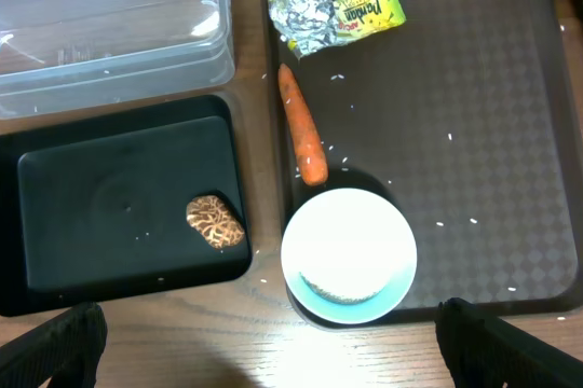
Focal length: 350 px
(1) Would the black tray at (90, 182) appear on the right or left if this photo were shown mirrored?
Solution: right
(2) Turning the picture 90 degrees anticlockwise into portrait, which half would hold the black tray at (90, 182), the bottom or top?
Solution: bottom
